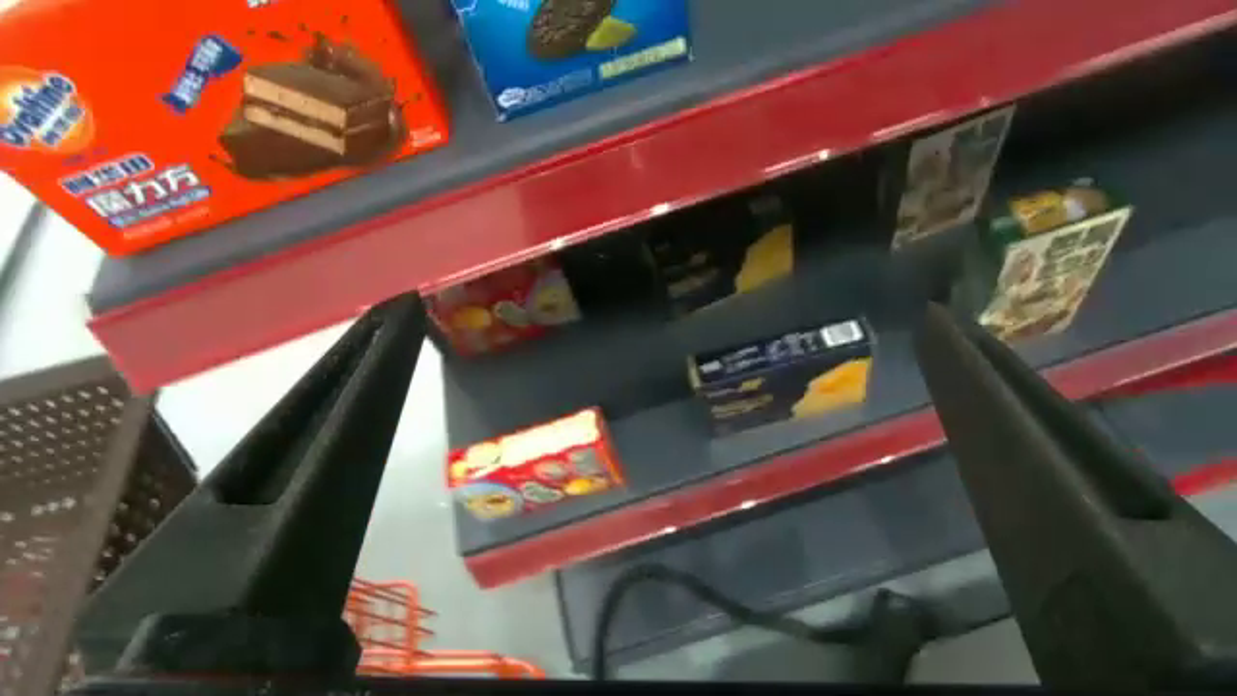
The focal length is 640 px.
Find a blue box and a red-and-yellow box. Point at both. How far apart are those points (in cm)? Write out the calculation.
Blue box: pixel (611, 39), depth ≈ 26.6 cm
Red-and-yellow box: pixel (190, 109), depth ≈ 24.8 cm
Offset across the image ≈ 16.8 cm
Depth offset = 26.6 - 24.8 = 1.8 cm
Distance = √(offset across the image² + depth offset²) = √(16.8² + 1.8²) = 16.9 cm
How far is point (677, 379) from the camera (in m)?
0.682
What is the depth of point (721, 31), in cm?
29.2
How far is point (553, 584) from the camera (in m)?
0.996
